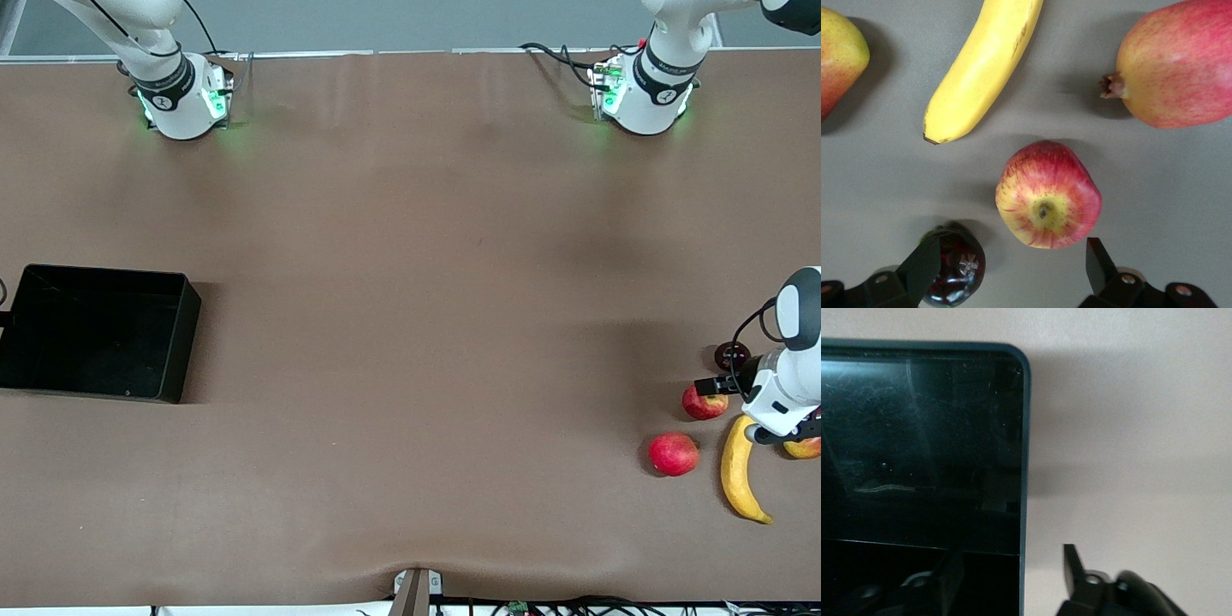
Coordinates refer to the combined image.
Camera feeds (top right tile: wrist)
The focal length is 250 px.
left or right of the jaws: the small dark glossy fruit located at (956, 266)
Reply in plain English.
Compared with the jaws, the small dark glossy fruit located at (956, 266) is off to the left.
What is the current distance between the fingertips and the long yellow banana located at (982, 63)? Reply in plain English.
Measured from the fingertips, the long yellow banana located at (982, 63) is 12.3 centimetres away.
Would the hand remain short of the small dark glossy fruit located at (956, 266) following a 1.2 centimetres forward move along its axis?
yes
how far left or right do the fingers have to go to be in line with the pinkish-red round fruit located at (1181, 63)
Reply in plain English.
Relative to the jaws, the side-to-side position of the pinkish-red round fruit located at (1181, 63) is 8.6 centimetres right.
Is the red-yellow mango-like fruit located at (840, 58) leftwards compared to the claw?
yes
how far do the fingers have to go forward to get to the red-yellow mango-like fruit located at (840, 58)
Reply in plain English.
Measured along the approach axis, the fingertips are short of the red-yellow mango-like fruit located at (840, 58) by 0.6 centimetres.
